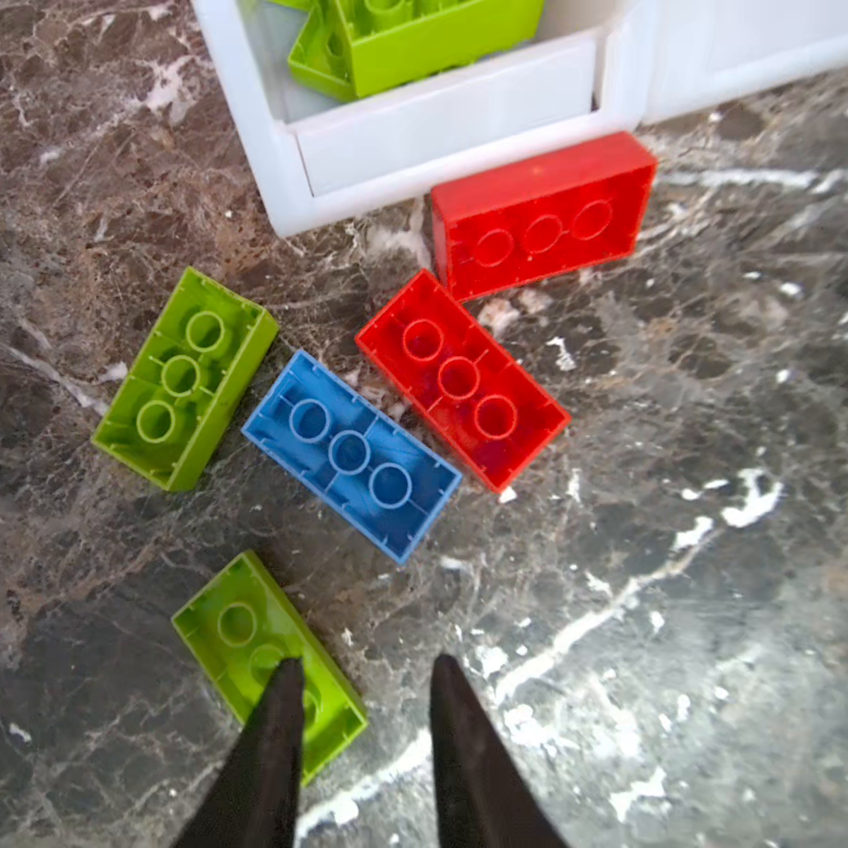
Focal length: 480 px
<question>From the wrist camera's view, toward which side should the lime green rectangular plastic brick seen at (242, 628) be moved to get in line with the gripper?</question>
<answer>right</answer>
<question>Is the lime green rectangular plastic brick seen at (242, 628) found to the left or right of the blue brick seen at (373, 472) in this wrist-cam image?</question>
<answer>left</answer>
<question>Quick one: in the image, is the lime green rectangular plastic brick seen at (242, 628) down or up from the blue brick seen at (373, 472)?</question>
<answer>down</answer>
